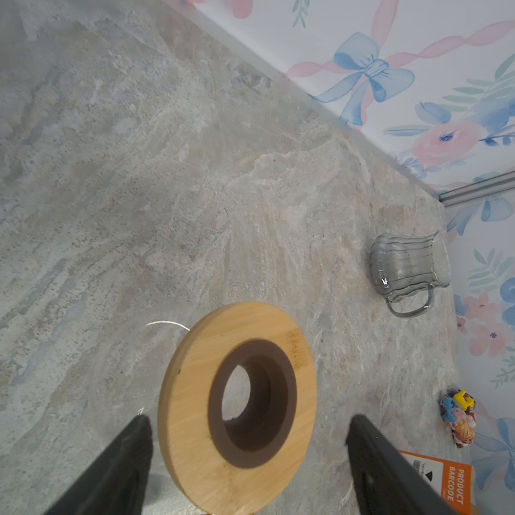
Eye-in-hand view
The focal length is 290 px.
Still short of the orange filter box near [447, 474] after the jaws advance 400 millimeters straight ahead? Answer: no
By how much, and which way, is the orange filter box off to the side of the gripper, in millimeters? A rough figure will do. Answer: right: 245 millimeters
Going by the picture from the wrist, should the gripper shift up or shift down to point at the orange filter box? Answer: down
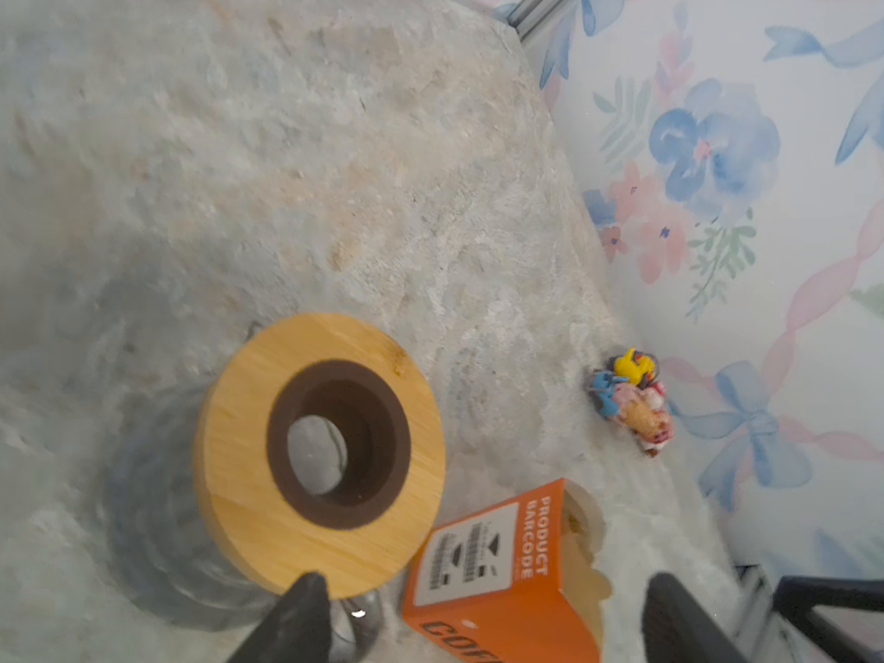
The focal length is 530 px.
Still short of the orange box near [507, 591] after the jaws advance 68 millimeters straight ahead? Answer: yes
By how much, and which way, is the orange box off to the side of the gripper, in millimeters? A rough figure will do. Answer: right: 9 millimeters
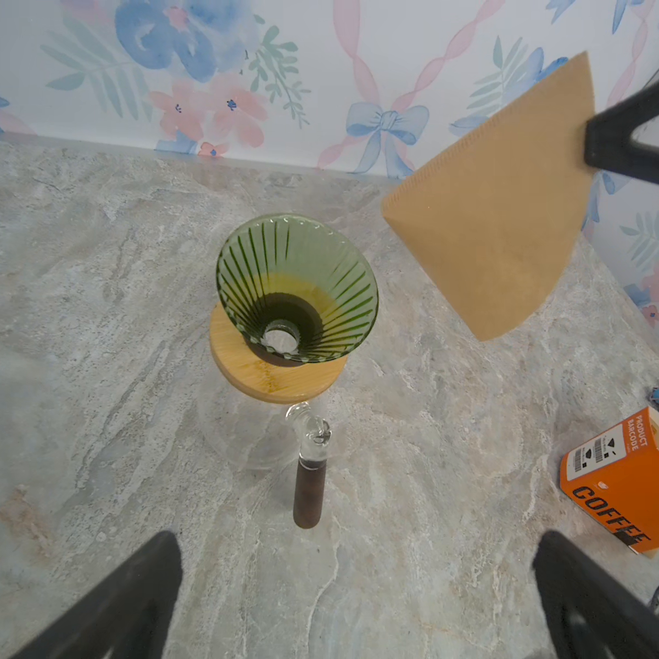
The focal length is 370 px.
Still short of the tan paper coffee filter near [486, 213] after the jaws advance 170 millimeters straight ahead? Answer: no
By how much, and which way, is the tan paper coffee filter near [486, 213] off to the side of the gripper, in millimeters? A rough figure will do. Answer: right: 59 millimeters
